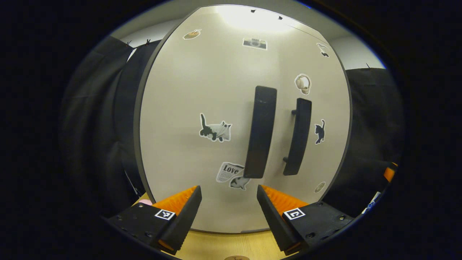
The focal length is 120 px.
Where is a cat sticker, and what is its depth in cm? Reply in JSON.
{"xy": [215, 132], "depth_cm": 17.8}
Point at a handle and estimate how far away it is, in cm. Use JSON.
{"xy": [302, 113], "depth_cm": 14.1}
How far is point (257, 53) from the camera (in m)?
0.16
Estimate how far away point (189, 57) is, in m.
0.15
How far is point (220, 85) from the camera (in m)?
0.17
